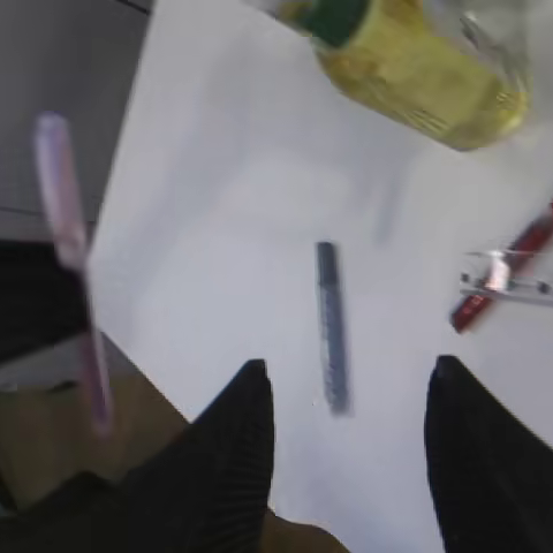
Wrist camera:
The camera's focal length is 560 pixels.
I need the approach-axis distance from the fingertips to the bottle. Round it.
21cm.
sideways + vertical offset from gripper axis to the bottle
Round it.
Right: 6cm / up: 3cm.
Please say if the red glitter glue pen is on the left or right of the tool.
Right.
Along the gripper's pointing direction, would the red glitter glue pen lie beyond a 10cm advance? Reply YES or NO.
YES.
